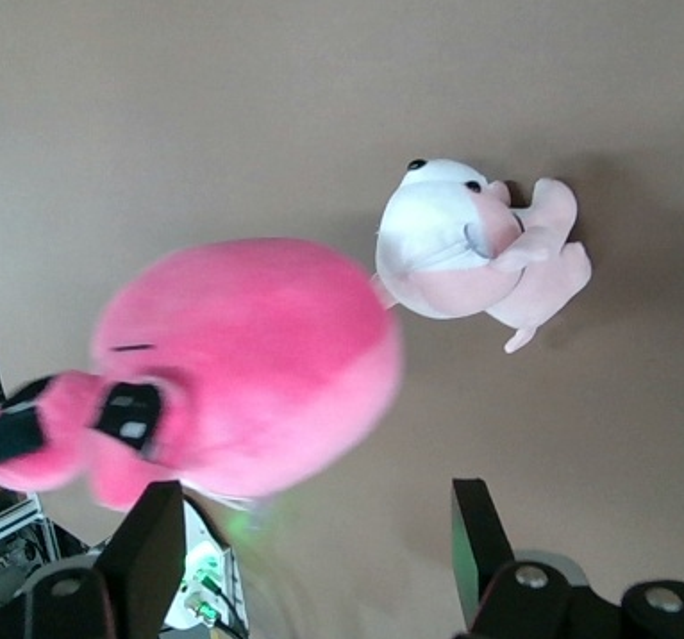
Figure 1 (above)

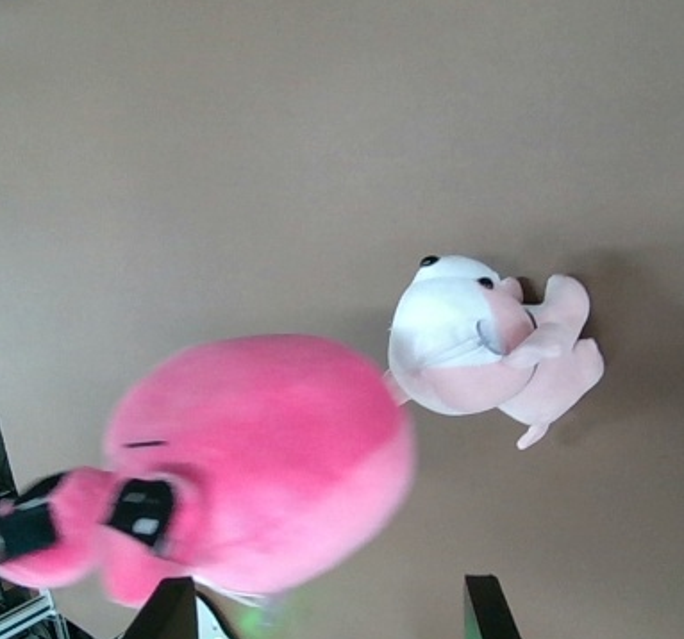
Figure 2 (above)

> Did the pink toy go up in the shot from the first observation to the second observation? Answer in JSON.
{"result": "no"}
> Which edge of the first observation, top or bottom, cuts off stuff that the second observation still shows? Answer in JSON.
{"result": "top"}
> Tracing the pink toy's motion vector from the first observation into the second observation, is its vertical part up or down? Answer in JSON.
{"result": "down"}
